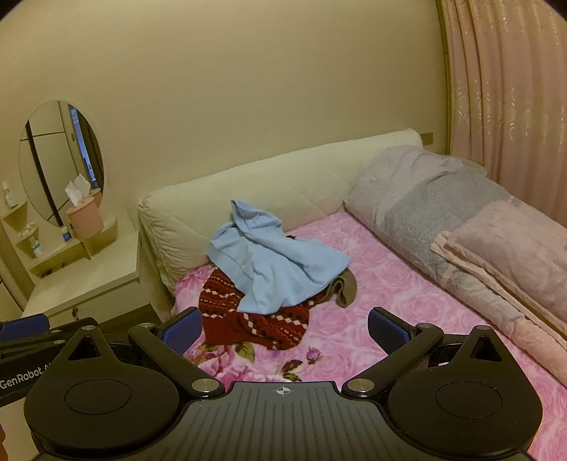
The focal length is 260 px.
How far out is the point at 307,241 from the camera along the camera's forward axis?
0.87 meters

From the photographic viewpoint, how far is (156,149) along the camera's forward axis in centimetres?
110.1

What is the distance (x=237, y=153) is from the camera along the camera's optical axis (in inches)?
46.90

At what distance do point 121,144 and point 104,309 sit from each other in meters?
0.78

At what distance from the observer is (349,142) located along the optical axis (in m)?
1.11

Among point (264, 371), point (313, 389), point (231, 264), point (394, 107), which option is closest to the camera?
point (313, 389)

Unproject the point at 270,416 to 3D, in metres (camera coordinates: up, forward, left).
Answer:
(-0.036, 0.049, 0.002)

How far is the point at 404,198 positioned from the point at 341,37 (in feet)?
3.02

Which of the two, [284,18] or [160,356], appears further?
[284,18]

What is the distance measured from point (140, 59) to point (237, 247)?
0.98 metres

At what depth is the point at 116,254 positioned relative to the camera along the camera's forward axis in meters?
1.20

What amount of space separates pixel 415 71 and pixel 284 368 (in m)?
1.66

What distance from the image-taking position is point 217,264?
0.91 metres

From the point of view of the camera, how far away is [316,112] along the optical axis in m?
1.19

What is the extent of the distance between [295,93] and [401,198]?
71.4cm

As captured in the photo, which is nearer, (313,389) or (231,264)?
(313,389)

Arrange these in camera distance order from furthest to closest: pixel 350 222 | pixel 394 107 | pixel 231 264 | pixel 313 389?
1. pixel 394 107
2. pixel 350 222
3. pixel 231 264
4. pixel 313 389

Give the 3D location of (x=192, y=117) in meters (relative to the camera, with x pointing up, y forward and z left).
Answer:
(0.589, 1.072, 0.386)

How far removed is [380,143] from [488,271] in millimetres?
793

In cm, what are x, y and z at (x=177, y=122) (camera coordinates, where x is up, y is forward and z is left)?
(56.9, 106.5, 45.9)

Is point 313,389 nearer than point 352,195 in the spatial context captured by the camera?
Yes

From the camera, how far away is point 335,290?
0.73m

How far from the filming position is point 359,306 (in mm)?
678
